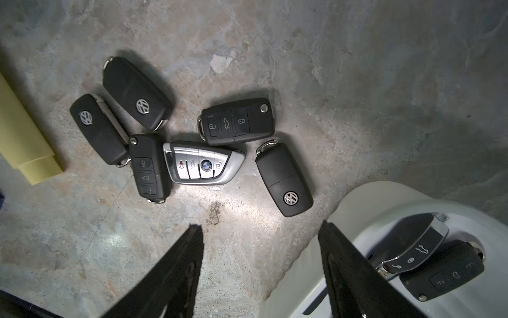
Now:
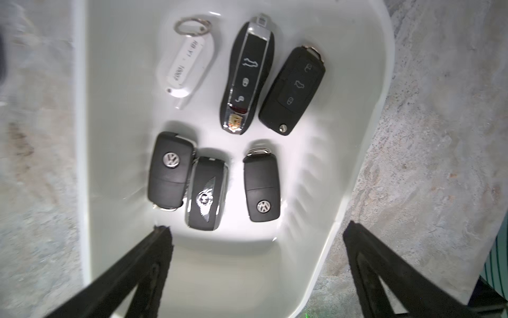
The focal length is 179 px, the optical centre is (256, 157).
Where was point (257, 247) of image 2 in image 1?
out of view
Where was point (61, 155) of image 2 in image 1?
[237, 245]
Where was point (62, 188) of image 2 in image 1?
[225, 267]
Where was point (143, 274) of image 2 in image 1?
on the gripper
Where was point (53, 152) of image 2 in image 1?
[232, 241]
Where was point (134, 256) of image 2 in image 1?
on the gripper
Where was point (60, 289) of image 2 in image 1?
out of view
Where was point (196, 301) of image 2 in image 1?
out of view
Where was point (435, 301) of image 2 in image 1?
on the gripper
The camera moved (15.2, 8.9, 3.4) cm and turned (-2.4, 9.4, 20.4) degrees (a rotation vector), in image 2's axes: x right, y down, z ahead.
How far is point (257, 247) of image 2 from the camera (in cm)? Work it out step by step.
In image 1: out of view, so can't triangulate
Estimated depth ≈ 19.7 cm
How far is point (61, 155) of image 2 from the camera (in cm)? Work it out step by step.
In image 1: (237, 245)
Lens distortion: small, but non-square pixels can throw off triangulation
Estimated depth ≈ 15.7 cm
